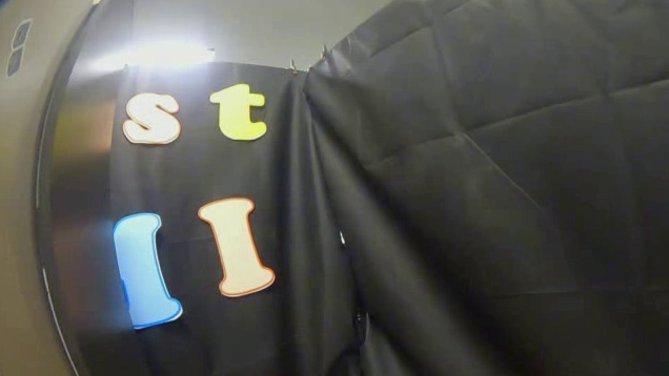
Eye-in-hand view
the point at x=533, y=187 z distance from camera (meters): 0.553
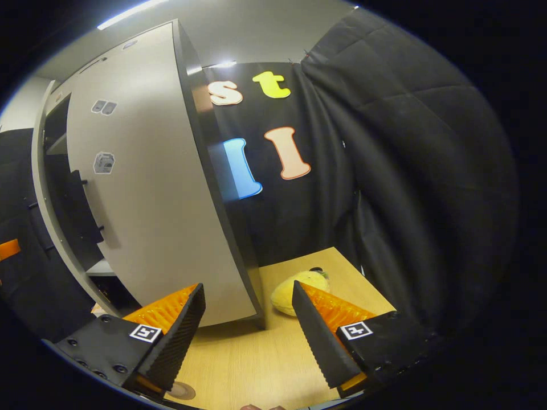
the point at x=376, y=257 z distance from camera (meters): 0.833
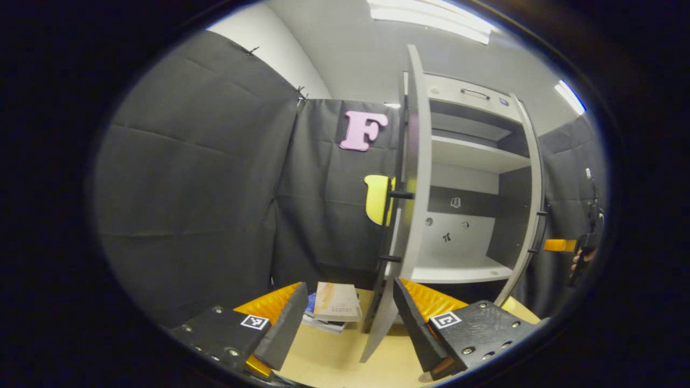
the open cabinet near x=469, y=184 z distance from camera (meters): 0.624
